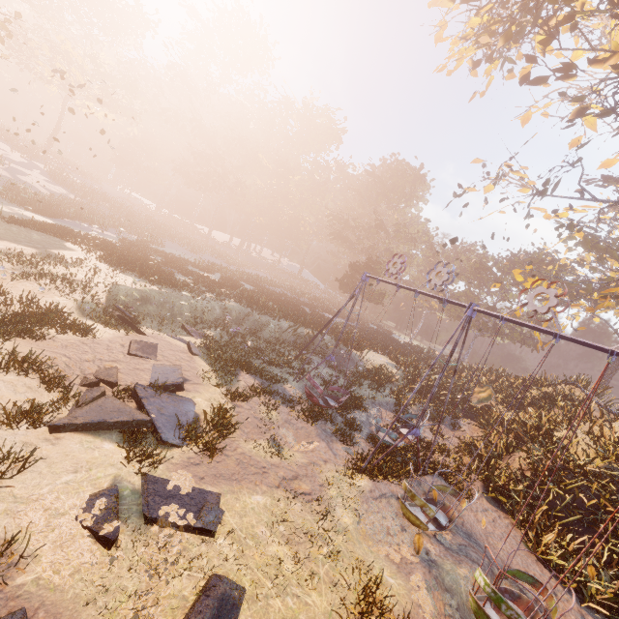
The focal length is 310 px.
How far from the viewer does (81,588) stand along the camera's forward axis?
14.1 feet

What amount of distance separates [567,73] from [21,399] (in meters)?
25.6

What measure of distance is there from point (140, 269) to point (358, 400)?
15.3 meters

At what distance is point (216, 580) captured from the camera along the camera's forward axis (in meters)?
4.96

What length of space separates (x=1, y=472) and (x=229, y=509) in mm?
4024

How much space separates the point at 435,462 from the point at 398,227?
129 ft

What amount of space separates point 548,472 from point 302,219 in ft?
239

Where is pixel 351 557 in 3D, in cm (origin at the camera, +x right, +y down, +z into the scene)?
(90, 531, 662)

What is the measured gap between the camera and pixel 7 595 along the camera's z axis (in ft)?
12.9

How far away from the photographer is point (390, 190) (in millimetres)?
51594

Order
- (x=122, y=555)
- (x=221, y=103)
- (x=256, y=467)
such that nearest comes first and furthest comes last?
(x=122, y=555) < (x=256, y=467) < (x=221, y=103)

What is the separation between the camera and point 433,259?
56156mm

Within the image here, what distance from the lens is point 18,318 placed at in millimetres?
9570

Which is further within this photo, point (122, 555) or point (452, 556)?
point (452, 556)

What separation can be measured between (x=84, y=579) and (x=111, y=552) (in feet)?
1.54

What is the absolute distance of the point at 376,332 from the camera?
4031cm

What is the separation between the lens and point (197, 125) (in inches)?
1988

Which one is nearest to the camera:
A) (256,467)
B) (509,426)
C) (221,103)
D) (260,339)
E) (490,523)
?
(256,467)

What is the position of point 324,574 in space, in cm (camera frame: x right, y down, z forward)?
(29, 507, 591)

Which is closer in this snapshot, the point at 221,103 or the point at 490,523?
the point at 490,523

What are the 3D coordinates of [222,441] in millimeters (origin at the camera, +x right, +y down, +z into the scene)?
(-2393, 3649, 8555)

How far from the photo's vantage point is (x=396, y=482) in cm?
1005

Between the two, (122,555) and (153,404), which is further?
(153,404)
